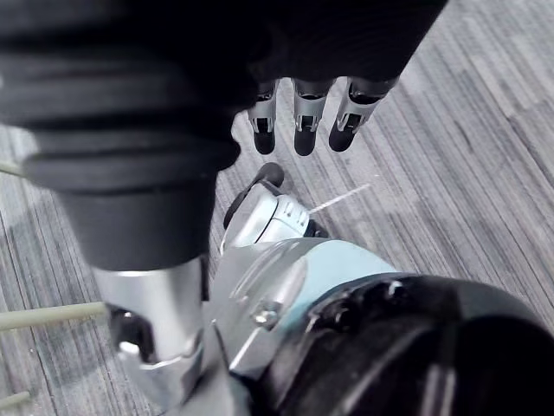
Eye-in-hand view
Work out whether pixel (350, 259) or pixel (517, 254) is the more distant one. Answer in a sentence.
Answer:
Pixel (517, 254) sits farther back.
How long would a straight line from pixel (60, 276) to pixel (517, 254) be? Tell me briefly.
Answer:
Just about 105.0 cm.
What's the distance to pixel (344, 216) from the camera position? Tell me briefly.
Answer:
59.3 cm from the camera.
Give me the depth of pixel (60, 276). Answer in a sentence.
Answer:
It's 67.4 cm away.
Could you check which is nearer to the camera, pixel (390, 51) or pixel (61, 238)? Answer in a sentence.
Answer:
Pixel (390, 51) is in front.
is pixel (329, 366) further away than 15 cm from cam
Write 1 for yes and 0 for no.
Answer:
0
